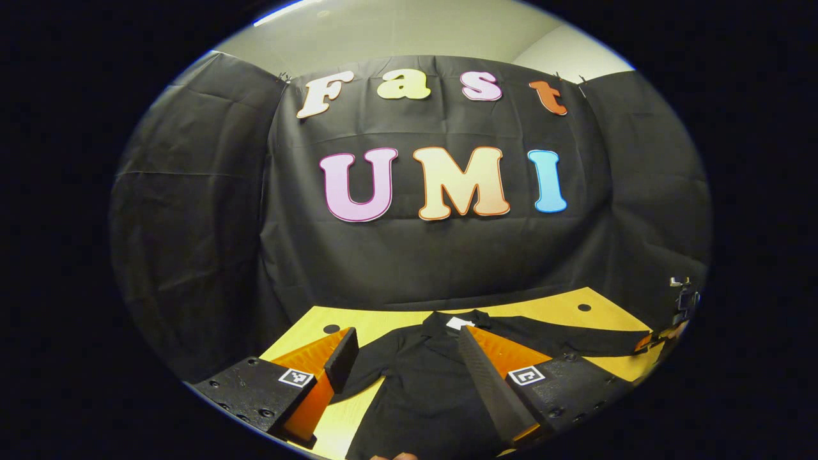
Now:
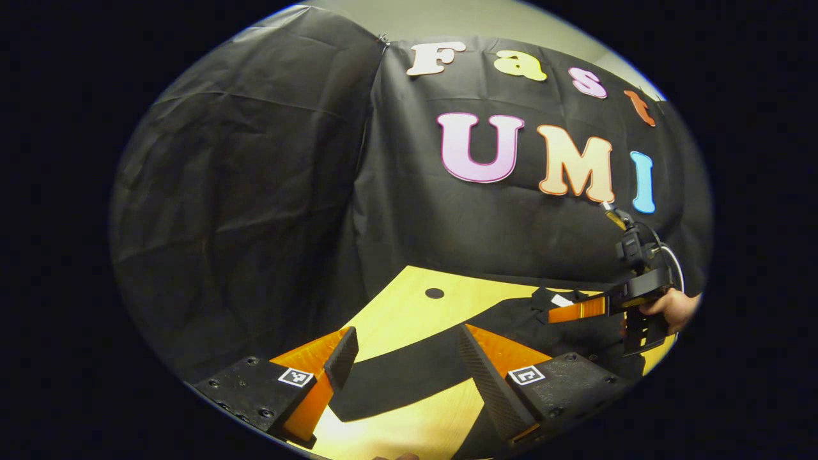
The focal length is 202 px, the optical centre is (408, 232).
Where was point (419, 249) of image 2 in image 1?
[327, 289]
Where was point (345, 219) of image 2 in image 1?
[258, 269]
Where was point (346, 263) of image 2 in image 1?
[270, 308]
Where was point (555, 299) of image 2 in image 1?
[451, 322]
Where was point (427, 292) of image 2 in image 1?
[325, 329]
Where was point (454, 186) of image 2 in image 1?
[341, 228]
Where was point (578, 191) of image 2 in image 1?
[463, 211]
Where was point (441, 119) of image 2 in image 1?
[322, 163]
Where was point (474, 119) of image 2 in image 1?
[351, 158]
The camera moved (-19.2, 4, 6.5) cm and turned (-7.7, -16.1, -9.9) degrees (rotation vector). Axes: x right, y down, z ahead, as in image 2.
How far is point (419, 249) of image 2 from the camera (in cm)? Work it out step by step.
In image 1: (327, 289)
Lens distortion: too large to triangulate
Depth by eye ≈ 78.6 cm
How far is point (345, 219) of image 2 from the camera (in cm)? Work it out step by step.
In image 1: (258, 269)
Lens distortion: too large to triangulate
Depth by eye ≈ 80.5 cm
